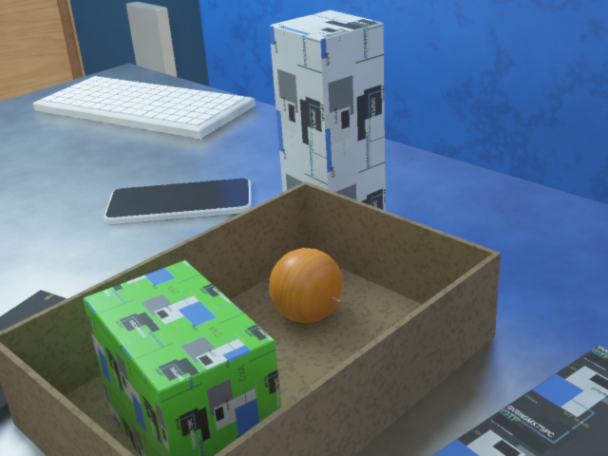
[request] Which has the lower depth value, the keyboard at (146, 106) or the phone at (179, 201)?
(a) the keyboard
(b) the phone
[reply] b
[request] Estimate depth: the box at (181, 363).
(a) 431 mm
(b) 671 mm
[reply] a
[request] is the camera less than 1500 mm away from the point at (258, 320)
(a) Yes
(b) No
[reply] a
